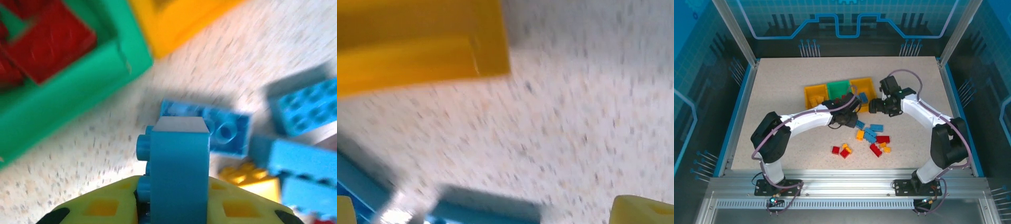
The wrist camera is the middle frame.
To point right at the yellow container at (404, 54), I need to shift thirty-four millimetres left and twenty-seven millimetres up.
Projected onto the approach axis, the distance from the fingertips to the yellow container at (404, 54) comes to sixty-six millimetres.
